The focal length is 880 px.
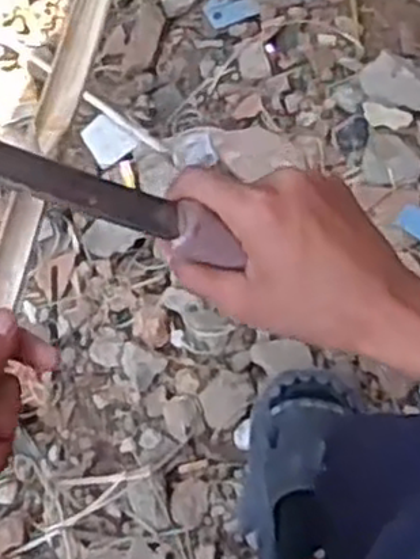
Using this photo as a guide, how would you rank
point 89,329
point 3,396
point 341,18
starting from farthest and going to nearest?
point 341,18 > point 89,329 > point 3,396

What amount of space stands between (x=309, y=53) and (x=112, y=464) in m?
0.655

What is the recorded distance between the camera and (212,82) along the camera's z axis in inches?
49.91

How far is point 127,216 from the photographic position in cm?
46.2

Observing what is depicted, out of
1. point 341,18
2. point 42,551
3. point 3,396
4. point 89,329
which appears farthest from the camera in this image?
point 341,18

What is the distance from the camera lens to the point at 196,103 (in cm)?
125.0

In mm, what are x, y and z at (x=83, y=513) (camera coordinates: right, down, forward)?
(-142, 256, 1009)

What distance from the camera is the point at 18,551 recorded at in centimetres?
99.0

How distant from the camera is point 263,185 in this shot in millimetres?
465

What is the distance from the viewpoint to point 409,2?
4.521ft

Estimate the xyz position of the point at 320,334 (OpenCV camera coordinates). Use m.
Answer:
(0.056, 0.027, 0.471)

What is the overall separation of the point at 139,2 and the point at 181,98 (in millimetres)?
195

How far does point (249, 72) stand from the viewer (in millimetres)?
1264

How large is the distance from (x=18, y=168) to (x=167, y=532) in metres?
0.637

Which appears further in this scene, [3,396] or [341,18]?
[341,18]

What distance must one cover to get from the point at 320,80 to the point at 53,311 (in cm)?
51.5

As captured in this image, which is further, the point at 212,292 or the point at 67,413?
the point at 67,413

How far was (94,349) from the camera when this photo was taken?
109.6 cm

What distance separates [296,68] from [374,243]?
2.779ft

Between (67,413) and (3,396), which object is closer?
(3,396)

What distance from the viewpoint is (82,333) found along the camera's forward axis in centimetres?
110.2

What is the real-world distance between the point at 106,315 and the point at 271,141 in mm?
335

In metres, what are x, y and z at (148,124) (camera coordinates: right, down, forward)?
(-0.086, -0.221, 1.234)
